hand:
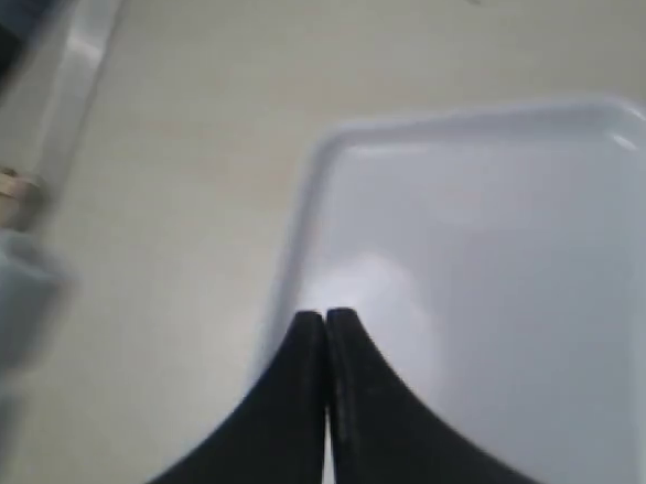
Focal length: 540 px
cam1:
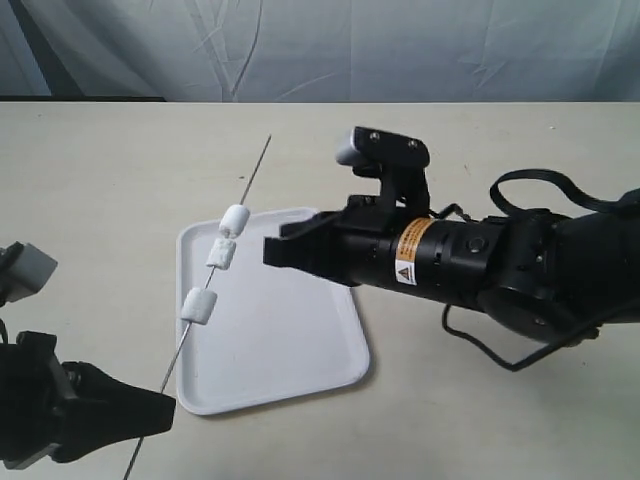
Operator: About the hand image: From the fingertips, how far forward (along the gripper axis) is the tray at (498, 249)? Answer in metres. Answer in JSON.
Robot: {"estimate_m": 0.140}
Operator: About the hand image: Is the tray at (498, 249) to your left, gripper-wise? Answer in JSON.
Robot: {"estimate": false}
